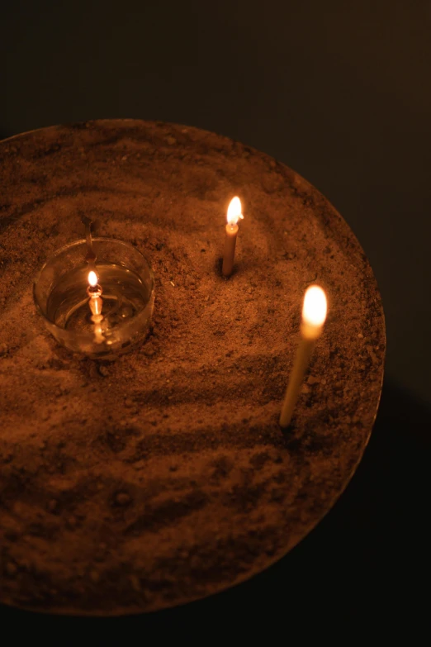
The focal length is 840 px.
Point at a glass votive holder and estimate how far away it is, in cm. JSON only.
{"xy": [116, 297], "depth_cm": 57.0}
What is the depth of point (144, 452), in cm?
49.6
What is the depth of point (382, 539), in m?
0.691
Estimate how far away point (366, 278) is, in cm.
56.8
